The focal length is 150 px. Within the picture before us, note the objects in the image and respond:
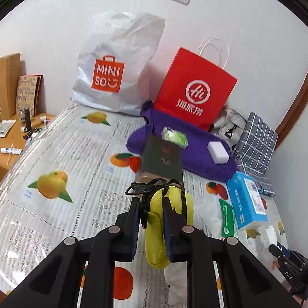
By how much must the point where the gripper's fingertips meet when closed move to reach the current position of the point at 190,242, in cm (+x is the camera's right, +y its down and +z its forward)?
(2.3, 0.1, -6.4)

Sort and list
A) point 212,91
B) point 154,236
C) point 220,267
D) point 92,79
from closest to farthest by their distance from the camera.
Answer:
point 220,267, point 154,236, point 92,79, point 212,91

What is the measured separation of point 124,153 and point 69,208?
0.18 metres

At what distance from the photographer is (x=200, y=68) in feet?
1.29

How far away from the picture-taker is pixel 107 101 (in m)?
0.40

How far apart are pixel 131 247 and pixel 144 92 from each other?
0.44 m

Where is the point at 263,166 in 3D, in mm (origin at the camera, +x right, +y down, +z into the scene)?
(528, 47, 554)

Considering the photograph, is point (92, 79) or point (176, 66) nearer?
point (92, 79)

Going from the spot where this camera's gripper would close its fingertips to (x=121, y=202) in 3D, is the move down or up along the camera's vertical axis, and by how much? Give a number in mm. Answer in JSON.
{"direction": "down", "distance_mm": 42}

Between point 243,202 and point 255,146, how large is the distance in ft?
1.02

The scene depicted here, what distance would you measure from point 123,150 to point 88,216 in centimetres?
17.8

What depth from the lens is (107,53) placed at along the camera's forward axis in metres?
0.30

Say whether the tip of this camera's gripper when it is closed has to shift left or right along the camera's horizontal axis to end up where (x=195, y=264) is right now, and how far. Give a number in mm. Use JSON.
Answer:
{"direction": "right", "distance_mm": 21}

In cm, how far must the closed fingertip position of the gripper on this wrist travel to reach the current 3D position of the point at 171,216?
4.3

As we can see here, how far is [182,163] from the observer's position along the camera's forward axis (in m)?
0.36

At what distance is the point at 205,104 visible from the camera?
0.47 m

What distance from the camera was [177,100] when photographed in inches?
18.49

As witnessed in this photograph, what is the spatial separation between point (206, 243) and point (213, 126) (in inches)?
21.95

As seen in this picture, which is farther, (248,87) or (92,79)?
(248,87)

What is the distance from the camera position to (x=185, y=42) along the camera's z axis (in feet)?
1.40

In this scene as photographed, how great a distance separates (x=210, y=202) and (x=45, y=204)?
0.35m

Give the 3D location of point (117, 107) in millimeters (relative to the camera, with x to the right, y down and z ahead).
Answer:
(-111, -141, 421)

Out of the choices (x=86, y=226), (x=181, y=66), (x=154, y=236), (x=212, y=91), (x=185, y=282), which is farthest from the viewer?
(x=212, y=91)

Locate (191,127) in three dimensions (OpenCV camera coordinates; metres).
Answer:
(0.138, -0.098, 0.517)

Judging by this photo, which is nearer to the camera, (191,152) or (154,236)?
(154,236)

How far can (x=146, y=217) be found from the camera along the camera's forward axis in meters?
0.11

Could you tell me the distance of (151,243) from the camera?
10.1cm
